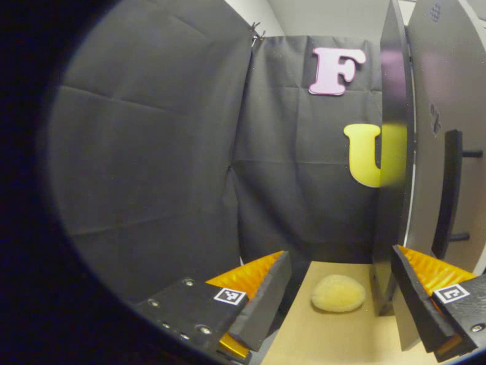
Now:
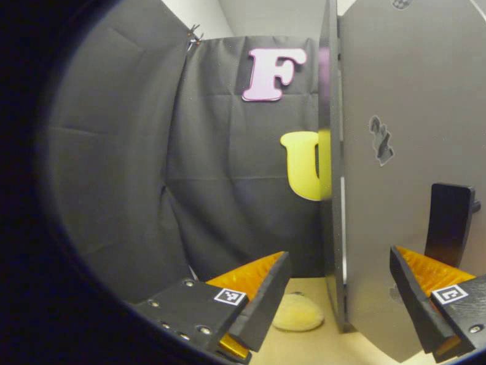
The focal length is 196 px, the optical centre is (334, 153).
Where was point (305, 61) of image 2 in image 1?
[364, 61]
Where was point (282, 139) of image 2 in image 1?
[346, 130]
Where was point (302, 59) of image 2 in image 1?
[362, 59]
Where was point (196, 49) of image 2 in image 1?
[260, 44]
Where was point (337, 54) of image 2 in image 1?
[407, 57]
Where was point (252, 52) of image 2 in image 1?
[315, 50]
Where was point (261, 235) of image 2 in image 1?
[317, 216]
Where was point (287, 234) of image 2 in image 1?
[343, 217]
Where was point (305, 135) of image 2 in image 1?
[366, 127]
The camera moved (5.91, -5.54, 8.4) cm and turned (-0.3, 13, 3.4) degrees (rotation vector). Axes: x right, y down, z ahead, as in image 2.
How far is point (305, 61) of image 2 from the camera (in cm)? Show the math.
In image 1: (364, 61)
Lens distortion: too large to triangulate
Estimated depth: about 84.9 cm
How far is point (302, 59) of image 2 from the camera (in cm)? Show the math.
In image 1: (362, 59)
Lens distortion: too large to triangulate
Estimated depth: about 84.8 cm
